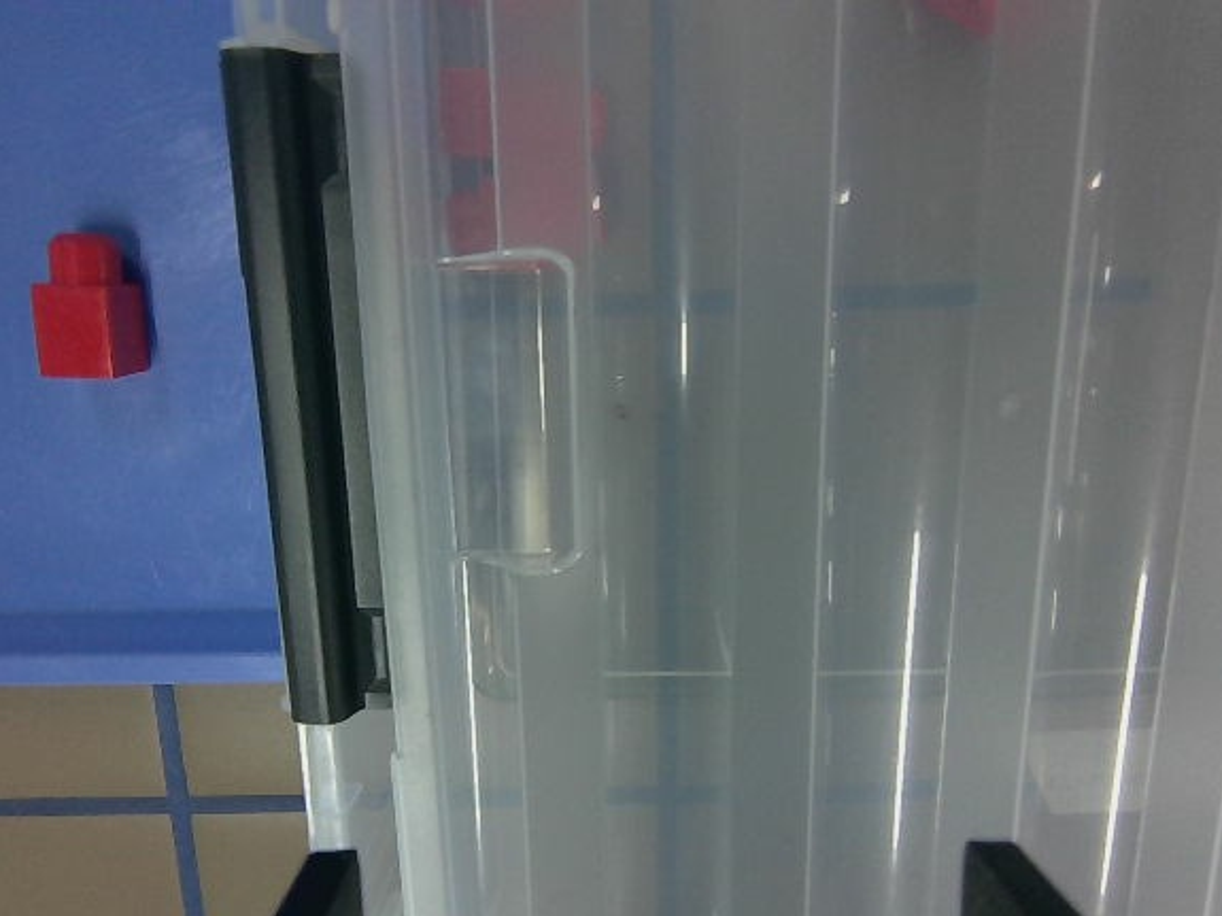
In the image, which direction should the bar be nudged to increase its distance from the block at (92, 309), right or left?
Right.
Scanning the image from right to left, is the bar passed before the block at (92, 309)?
Yes.
